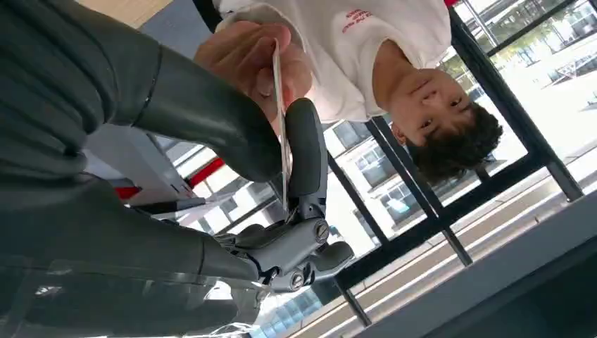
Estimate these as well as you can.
> Roughly how far is the point at <517, 57> from the point at <531, 161> in the actual scene?
1.1 m.
> Roughly how far is the point at <536, 189> from the point at <573, 264> in the actual scene?
0.8 m.
> Roughly how far is the point at <196, 39> from the point at <445, 279> in the actual scene?
3.1 m.
> Please tell me the depth of the point at <536, 189> as seen from the camera.
3.1 m.
> The point at <445, 279>: less than 2 m from camera?
No.
> Work out how far the point at <573, 264> is from the camera's viewpoint.
2.7 m.
> Estimate the camera's range to the point at <476, 52>.
3.1 m.
> Next: the point at <531, 161> or the point at <196, 39>, which is closer to the camera?
The point at <196, 39>.
